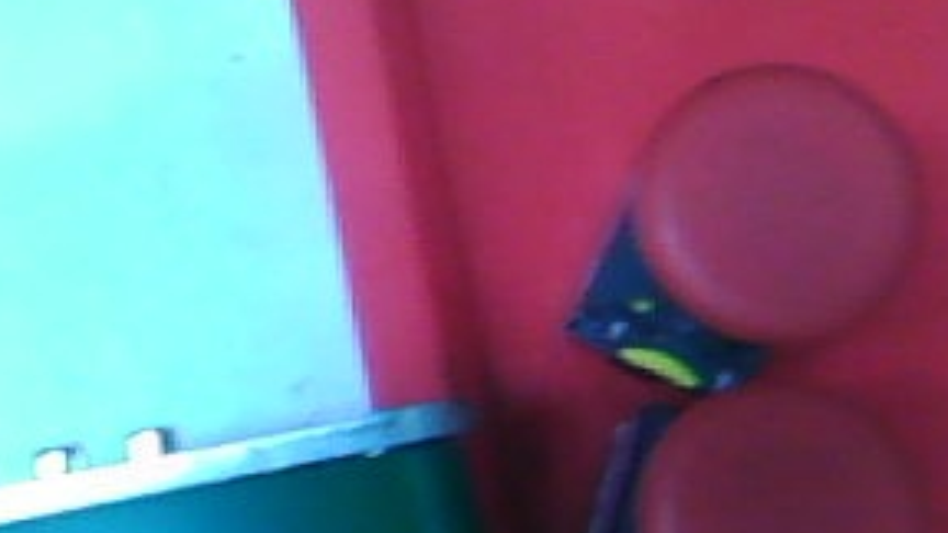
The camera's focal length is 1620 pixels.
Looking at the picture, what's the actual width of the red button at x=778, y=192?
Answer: roughly 3.7cm
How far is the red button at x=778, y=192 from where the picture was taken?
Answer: roughly 21.7cm
